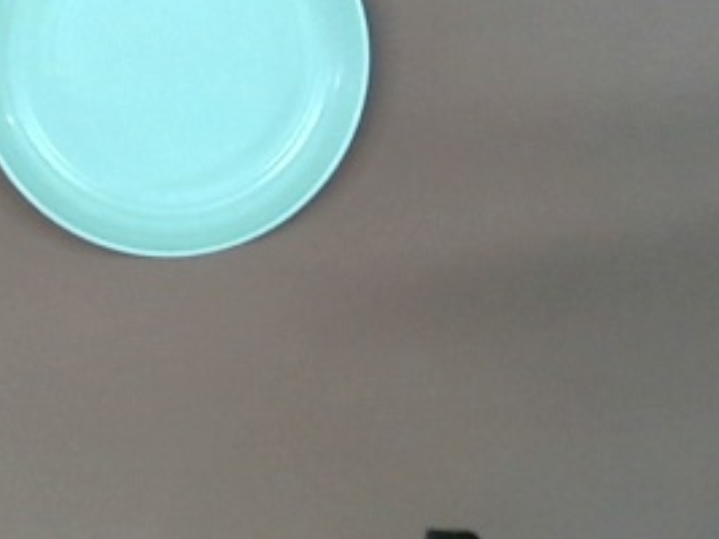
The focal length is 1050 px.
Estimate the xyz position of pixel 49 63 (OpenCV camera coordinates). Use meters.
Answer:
(-0.156, -0.104, 0.506)

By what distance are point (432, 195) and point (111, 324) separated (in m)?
0.19

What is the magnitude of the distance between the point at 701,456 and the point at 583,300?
12.1 cm

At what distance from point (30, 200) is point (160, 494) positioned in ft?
0.62

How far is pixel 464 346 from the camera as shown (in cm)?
59.6

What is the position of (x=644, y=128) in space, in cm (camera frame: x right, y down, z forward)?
(14.9, -7.6, 57.5)

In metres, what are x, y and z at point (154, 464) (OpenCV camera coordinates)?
(-0.116, 0.110, 0.589)

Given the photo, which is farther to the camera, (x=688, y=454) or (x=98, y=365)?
(x=688, y=454)

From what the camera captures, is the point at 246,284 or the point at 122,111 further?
the point at 246,284

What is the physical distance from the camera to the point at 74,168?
523 millimetres

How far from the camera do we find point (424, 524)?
0.63 m

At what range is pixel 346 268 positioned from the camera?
0.57 metres

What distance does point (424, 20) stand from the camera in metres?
0.54

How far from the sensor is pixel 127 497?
0.59 m

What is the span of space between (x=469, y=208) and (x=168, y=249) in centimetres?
16.3

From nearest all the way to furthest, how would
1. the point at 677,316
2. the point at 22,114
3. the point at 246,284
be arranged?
the point at 22,114 → the point at 246,284 → the point at 677,316

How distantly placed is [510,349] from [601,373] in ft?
0.18

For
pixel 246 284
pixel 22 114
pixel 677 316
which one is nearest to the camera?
pixel 22 114

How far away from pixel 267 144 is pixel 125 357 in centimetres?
14.2

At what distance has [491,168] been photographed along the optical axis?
1.864 ft

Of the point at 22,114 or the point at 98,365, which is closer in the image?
the point at 22,114

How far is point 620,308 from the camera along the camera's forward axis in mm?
604

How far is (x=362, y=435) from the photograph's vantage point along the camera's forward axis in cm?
60.3
